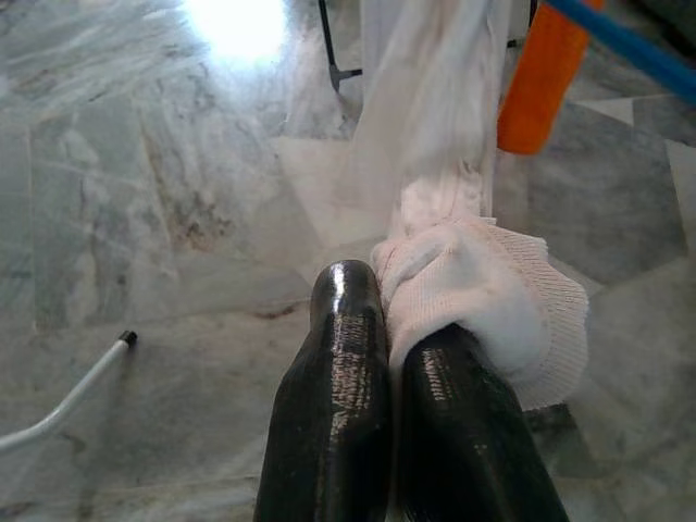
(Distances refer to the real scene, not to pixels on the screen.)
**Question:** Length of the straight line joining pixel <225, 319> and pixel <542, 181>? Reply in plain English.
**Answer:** Roughly 72.3 centimetres in a straight line.

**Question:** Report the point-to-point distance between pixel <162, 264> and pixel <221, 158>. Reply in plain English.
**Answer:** Estimated: 30.8 centimetres.

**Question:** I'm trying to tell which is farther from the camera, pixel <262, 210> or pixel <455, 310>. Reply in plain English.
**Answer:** Pixel <262, 210> is the more distant one.

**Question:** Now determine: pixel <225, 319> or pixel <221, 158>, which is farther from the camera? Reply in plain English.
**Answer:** Farther: pixel <221, 158>

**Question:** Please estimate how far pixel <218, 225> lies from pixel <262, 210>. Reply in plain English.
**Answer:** It comes to 10.2 centimetres.

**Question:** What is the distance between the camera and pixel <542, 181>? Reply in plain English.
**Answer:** About 95.3 centimetres from the camera.

